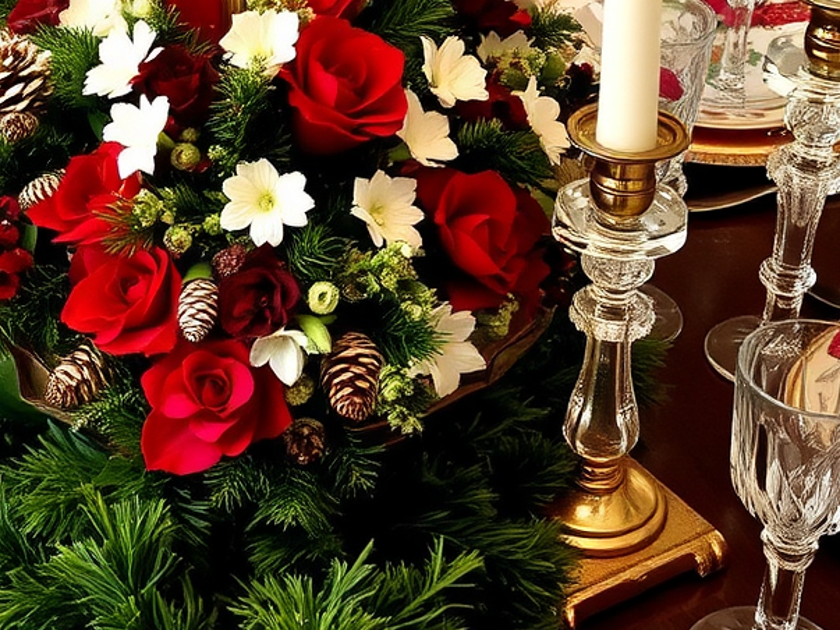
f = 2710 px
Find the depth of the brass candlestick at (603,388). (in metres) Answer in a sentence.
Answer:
Measured from the camera, the brass candlestick at (603,388) is 1.41 m away.
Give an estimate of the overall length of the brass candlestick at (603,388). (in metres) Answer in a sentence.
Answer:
Based on the photo, the length of the brass candlestick at (603,388) is estimated at 0.26 m.
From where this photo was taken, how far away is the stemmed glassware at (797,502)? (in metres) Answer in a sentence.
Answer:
In this image, the depth of the stemmed glassware at (797,502) is roughly 1.32 m.
